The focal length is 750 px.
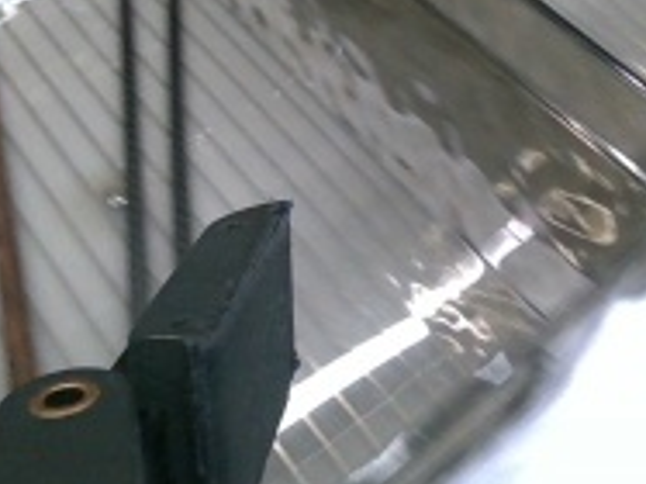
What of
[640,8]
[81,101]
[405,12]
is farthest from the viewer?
[640,8]

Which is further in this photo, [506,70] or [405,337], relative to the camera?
[405,337]

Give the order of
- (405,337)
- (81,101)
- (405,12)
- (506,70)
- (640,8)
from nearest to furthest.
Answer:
(506,70), (405,12), (405,337), (81,101), (640,8)

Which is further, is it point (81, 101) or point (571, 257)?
point (81, 101)

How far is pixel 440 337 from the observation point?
8.49 inches

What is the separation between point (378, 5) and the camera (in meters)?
0.20

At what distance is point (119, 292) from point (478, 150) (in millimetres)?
111

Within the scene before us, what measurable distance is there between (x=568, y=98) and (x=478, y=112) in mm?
23

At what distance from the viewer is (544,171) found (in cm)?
18.5

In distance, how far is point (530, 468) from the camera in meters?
0.20

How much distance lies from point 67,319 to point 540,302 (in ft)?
0.45

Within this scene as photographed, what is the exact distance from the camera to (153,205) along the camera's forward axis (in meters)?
0.24

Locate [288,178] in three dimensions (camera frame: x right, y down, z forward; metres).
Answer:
(-0.010, -0.021, 0.245)

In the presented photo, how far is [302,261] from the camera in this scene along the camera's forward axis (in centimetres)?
23.1

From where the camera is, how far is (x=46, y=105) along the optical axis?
0.26 m

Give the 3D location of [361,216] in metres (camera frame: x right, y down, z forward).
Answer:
(0.013, -0.008, 0.238)

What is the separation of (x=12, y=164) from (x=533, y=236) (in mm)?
167

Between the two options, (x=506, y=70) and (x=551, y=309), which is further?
(x=551, y=309)

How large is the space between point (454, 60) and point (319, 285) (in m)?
0.08

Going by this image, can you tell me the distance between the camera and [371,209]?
9.38 inches

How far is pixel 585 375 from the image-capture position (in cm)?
20.8

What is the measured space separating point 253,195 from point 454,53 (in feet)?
0.28

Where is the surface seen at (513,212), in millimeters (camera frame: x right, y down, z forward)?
(55, -9, 214)
